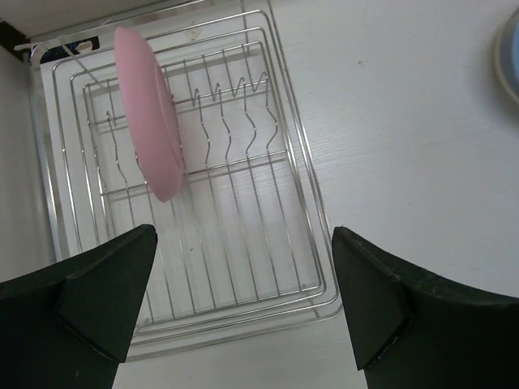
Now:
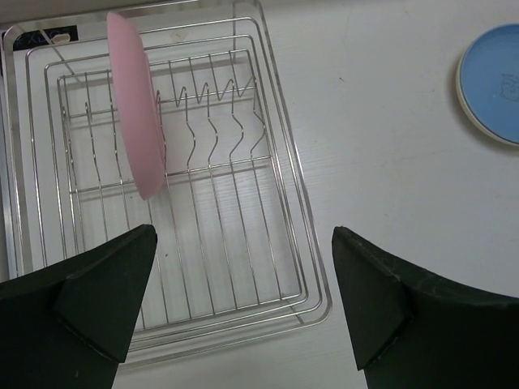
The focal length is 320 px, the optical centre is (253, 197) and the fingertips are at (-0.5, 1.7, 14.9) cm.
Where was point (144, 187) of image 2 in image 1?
[159, 191]
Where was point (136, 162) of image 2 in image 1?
[148, 169]
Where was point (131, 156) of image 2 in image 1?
[143, 163]
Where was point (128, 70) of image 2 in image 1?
[135, 82]
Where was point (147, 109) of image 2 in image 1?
[155, 117]
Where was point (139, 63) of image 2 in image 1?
[145, 73]
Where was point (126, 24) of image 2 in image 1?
[132, 37]
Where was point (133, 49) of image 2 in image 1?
[139, 60]
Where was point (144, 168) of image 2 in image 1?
[157, 174]
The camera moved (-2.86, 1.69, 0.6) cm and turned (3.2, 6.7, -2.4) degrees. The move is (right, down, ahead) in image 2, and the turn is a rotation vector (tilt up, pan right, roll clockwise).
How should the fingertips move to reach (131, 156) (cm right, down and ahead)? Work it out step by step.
In image 1: (143, 163)
Lens distortion: small
Corrected for the turn = (143, 163) rotated by (-3.2, -6.7, 2.4) degrees = (101, 174)
Parallax in x = 101 − 131 = -30 px
Pixels from centre = 101 − 253 = -152 px
Depth = (focal length × move right − pixels from centre × move ahead) ÷ parallax = (320 × (-2.86) − (-152) × 0.6) ÷ (-30) = (-915.2 − (-91.2)) ÷ (-30) = -824 ÷ (-30) = 27.5 cm
Right of the camera = (x − centre x) × depth ÷ focal length = (131 − 253) × 27.5 ÷ 320 = -10.5 cm
Down from the camera = (y − centre y) × depth ÷ focal length = (156 − 197) × 27.5 ÷ 320 = -3.5 cm
From the fingertips = (right, down, depth) − fingertips = (-10.5, -3.5, 27.5) − (-0.5, 1.7, 14.9) = (-10.0, -5.2, 12.6) cm
Between the fingers? no
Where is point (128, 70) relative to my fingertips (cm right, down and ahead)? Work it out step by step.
In image 1: (135, 82)
Lens distortion: small
Corrected for the turn = (135, 82) rotated by (-3.2, -6.7, 2.4) degrees = (98, 91)
Parallax in x = 98 − 128 = -30 px
Pixels from centre = 98 − 253 = -155 px
Depth = (focal length × move right − pixels from centre × move ahead) ÷ parallax = (320 × (-2.86) − (-155) × 0.6) ÷ (-30) = (-915.2 − (-93)) ÷ (-30) = -822.2 ÷ (-30) = 27.4 cm
Right of the camera ≈ -10.8 cm
Down from the camera ≈ -11.1 cm
From the fingertips = (right, down, depth) − fingertips = (-10.8, -11.1, 27.4) − (-0.5, 1.7, 14.9) = (-10.3, -12.8, 12.5) cm
Between the fingers? no
